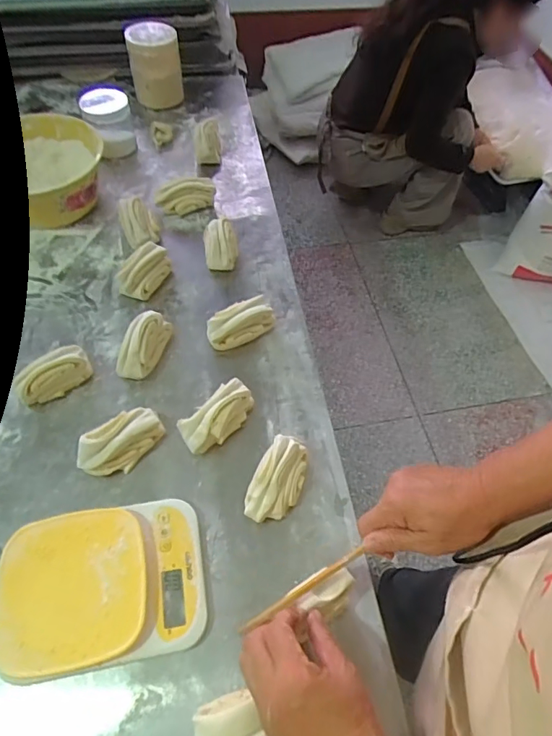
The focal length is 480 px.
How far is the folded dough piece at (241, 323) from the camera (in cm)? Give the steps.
Edge pixels: (208, 340), (272, 308)
Physical size ≈ 10.0 cm
Size in the image = √((272 - 208)² + (340 - 308)²) = 72 px
Depth = focal length · physical size / size in the image = 480 · 10.0 / 72 = 66.7 cm
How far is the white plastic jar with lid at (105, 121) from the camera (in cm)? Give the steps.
Edge pixels: (97, 87), (121, 158)
Physical size ≈ 14.0 cm
Size in the image = √((121 - 97)² + (158 - 87)²) = 75 px
Depth = focal length · physical size / size in the image = 480 · 14.0 / 75 = 89.6 cm
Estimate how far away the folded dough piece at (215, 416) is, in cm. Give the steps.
Edge pixels: (185, 444), (249, 390)
Physical size ≈ 10.4 cm
Size in the image = √((249 - 185)² + (444 - 390)²) = 84 px
Depth = focal length · physical size / size in the image = 480 · 10.4 / 84 = 59.4 cm
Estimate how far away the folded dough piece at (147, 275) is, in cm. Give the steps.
Edge pixels: (164, 247), (123, 295)
Physical size ≈ 9.4 cm
Size in the image = √((164 - 123)² + (295 - 247)²) = 63 px
Depth = focal length · physical size / size in the image = 480 · 9.4 / 63 = 71.6 cm
